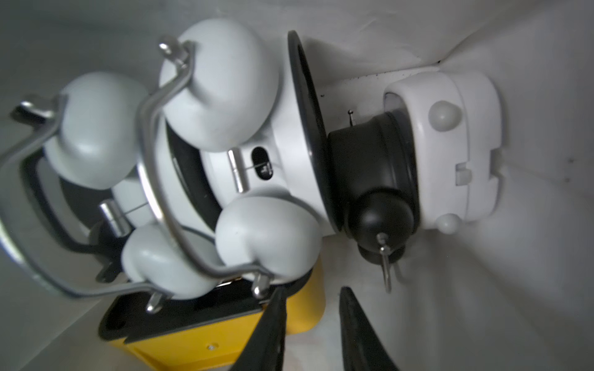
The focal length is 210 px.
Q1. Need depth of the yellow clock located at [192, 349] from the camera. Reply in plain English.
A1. Seen from the camera, the yellow clock located at [192, 349] lies at a depth of 12.8 cm.

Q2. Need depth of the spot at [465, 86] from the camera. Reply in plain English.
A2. Seen from the camera, the spot at [465, 86] lies at a depth of 9.7 cm.

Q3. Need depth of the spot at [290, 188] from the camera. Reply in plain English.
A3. Seen from the camera, the spot at [290, 188] lies at a depth of 10.1 cm.

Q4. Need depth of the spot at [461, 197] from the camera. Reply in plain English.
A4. Seen from the camera, the spot at [461, 197] lies at a depth of 10.6 cm.

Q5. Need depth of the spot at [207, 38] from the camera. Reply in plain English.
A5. Seen from the camera, the spot at [207, 38] lies at a depth of 7.3 cm.

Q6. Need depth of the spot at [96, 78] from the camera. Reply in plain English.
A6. Seen from the camera, the spot at [96, 78] lies at a depth of 8.6 cm.

